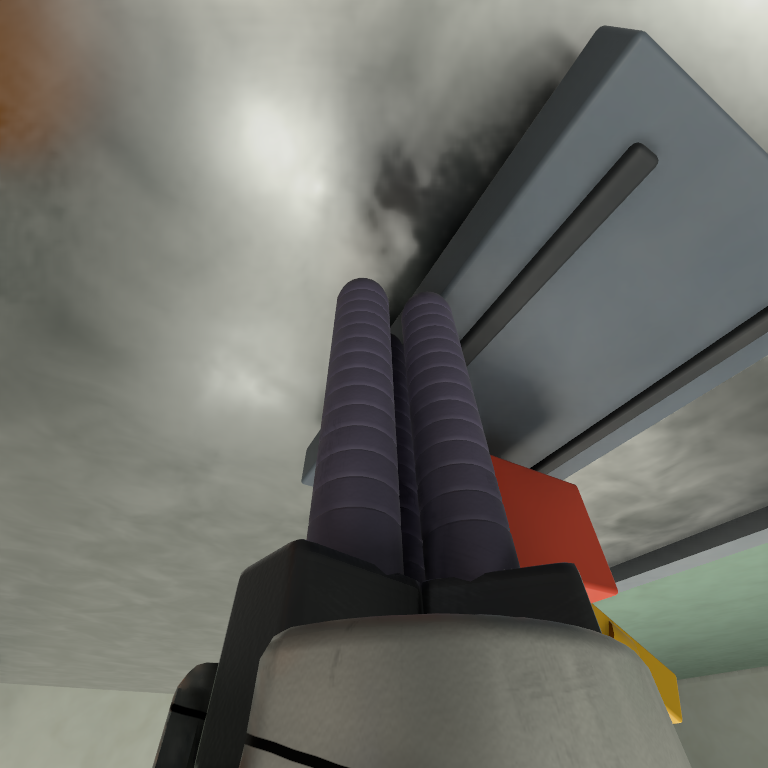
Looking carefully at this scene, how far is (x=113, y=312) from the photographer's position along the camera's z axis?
0.184 meters

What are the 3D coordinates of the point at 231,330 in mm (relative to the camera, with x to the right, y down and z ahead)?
(-75, -26, 192)

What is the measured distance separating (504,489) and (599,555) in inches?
1.85

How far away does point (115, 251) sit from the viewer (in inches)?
6.40

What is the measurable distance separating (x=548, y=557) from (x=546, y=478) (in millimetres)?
39

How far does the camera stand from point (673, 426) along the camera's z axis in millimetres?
245

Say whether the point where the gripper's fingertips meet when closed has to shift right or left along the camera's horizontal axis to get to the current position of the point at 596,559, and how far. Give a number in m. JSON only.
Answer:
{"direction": "right", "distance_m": 0.081}

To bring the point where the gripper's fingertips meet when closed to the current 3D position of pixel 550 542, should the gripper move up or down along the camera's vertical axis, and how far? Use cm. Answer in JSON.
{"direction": "down", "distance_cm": 8.4}

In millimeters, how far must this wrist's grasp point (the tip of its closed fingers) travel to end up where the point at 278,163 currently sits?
67

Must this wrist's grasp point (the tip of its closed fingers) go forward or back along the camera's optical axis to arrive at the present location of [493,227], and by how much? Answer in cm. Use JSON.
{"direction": "back", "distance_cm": 2.0}

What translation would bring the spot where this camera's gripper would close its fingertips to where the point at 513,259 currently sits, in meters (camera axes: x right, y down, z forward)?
(0.040, -0.015, -0.014)

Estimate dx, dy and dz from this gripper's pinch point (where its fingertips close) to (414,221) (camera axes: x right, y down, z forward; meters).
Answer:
(0.010, -0.039, 0.015)

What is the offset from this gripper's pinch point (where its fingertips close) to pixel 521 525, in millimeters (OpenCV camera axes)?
(49, 77, 4)

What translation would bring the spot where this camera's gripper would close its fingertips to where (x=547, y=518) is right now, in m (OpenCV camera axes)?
(0.062, 0.078, 0.014)

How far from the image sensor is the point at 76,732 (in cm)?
374.2

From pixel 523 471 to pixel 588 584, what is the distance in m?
0.045

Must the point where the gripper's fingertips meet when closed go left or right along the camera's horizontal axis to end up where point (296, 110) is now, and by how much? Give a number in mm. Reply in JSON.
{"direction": "left", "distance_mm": 31}

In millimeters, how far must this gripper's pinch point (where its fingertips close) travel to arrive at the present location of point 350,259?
42

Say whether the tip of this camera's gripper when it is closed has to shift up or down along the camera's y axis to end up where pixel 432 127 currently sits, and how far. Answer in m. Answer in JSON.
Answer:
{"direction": "up", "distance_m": 0.061}

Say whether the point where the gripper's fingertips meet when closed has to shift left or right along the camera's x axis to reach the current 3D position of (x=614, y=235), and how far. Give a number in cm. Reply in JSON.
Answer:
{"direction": "right", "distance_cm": 6.9}
